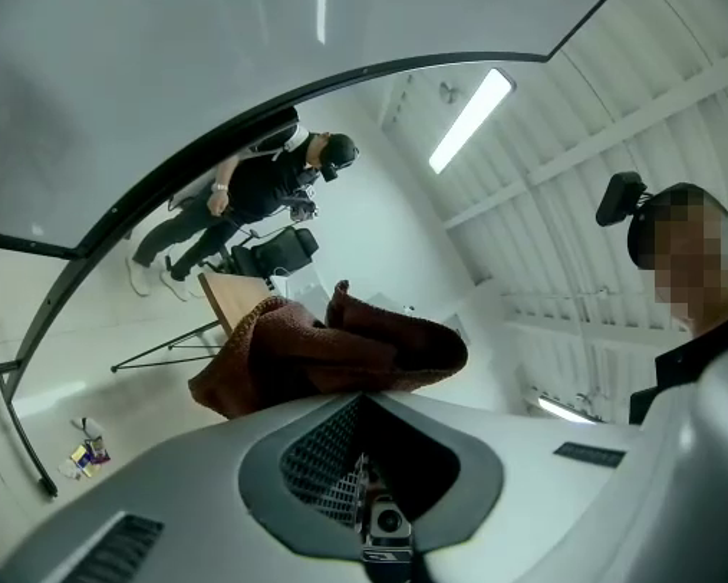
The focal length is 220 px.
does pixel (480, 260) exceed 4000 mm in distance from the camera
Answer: no
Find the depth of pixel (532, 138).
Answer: Maybe 116.1 cm.
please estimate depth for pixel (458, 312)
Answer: It's roughly 251.2 cm from the lens.
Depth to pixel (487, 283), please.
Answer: Its depth is about 257.2 cm.
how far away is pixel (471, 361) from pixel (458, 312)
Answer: That's roughly 69.7 cm.
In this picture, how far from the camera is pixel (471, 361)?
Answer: 258.9 cm from the camera.
